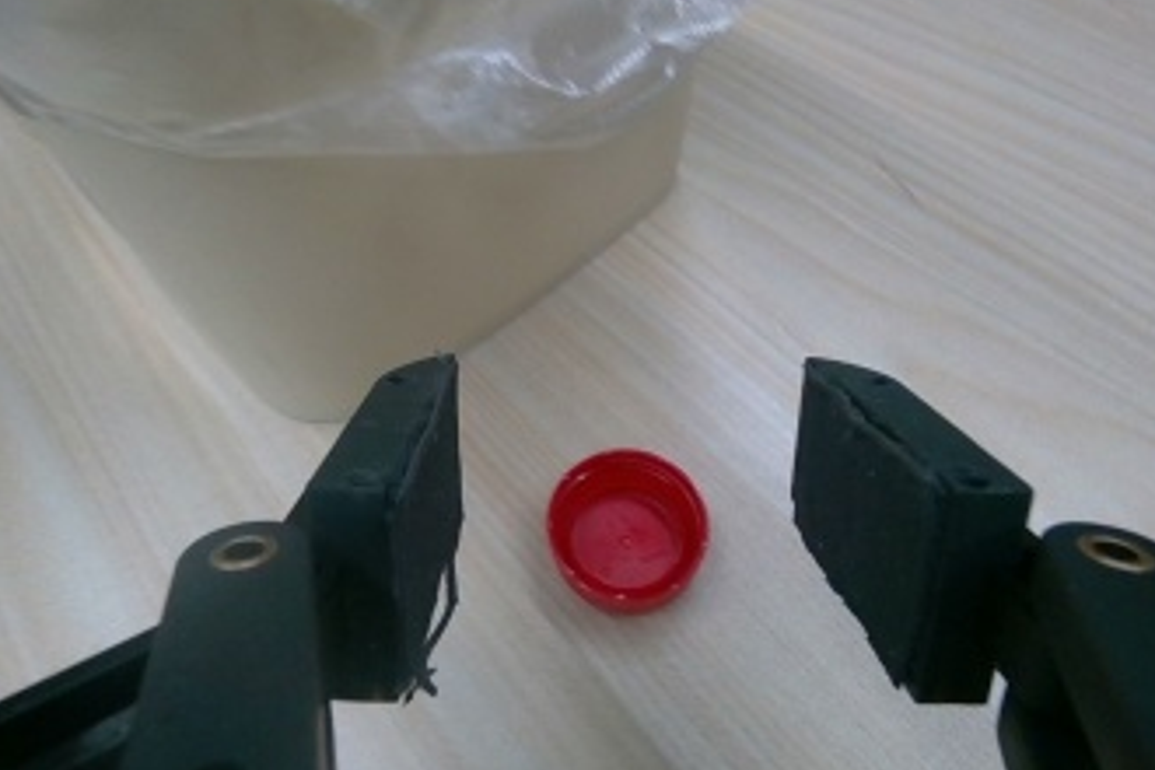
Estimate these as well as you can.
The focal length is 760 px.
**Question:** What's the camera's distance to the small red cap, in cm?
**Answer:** 16.3

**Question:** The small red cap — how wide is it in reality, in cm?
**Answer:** 3.2

